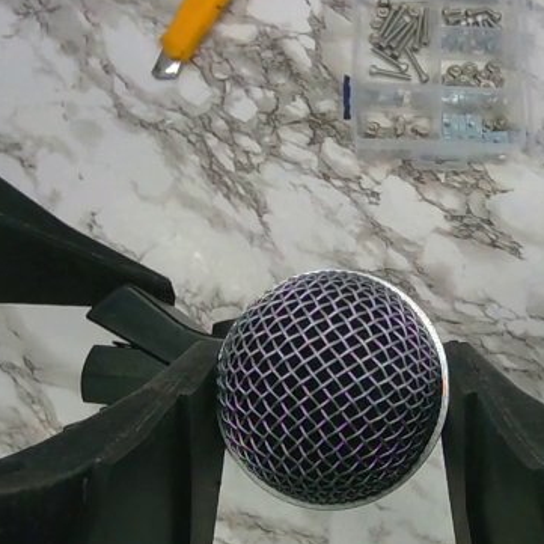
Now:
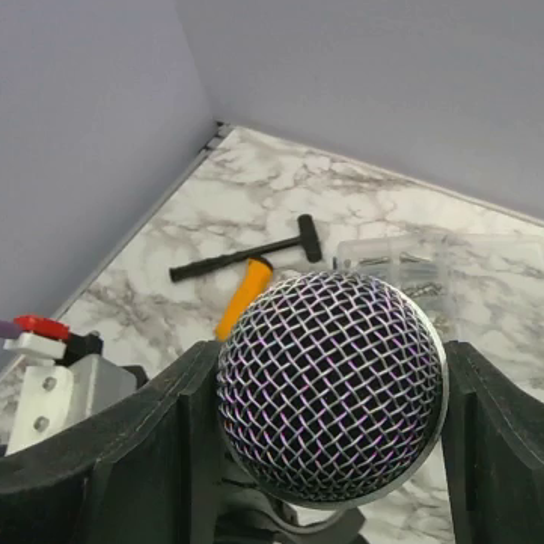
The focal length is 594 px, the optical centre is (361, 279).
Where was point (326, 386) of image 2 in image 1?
moved
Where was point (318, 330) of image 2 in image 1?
moved
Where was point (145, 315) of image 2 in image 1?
[53, 3]
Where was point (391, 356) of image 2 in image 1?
moved
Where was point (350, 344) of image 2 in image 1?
moved
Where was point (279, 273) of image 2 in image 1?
out of view
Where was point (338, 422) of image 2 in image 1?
moved
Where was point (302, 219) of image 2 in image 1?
out of view
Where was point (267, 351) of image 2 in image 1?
moved
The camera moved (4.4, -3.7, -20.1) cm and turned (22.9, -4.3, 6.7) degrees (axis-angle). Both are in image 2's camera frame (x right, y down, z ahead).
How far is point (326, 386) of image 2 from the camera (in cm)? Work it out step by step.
Same point in image 1: it moved, so can't triangulate
Depth by eye ≈ 11.3 cm
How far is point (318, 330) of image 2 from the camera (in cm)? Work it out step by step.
Same point in image 1: it moved, so can't triangulate
Depth by eye ≈ 11.8 cm
